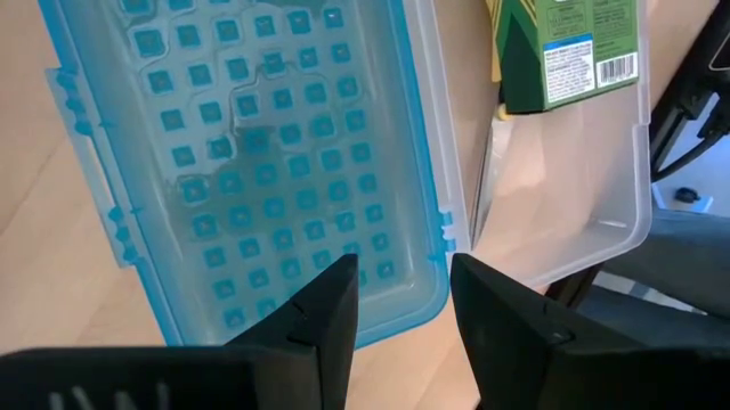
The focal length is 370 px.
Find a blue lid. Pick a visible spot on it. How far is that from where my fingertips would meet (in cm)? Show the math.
Where the fingertips would meet: at (402, 273), depth: about 11.0 cm
Blue lid: at (240, 103), depth: about 17.9 cm
Ahead = object depth - fingertip depth = 17.9 - 11.0 = 6.9 cm
Right of the fingertips: about -7.3 cm
Down from the fingertips: about -7.1 cm
Straight-line distance = sqrt(ahead^2 + right^2 + down^2) = sqrt(6.9^2 + (-7.3)^2 + (-7.1)^2) = 12.3 cm
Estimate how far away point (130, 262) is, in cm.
17.4
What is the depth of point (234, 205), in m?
0.19
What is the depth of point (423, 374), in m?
0.24
